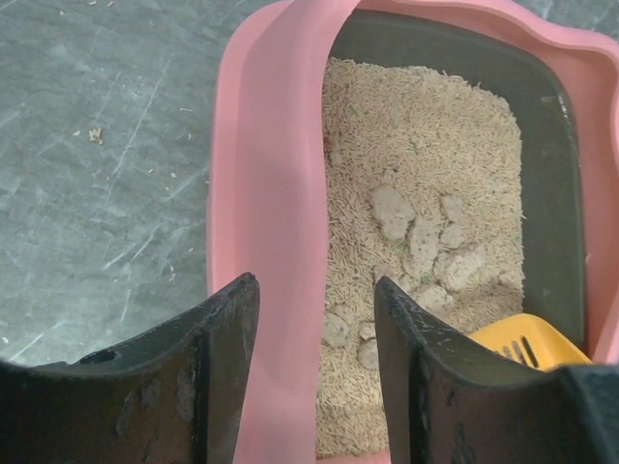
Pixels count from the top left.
Prompt: Compared with the left side of the image, does the right side show less or more of the litter box at <554, 67>?
Response: more

Prompt: If the photo were mistakenly rotated 180 degrees and then flipped left-to-right, which side of centre would the yellow slotted plastic scoop at <522, 338> be on, left or right?
Response: right

Prompt: If a grasp were aimed at the exact centre of this view, on which side of the litter box at <554, 67> would the gripper close, left or right?
Response: left

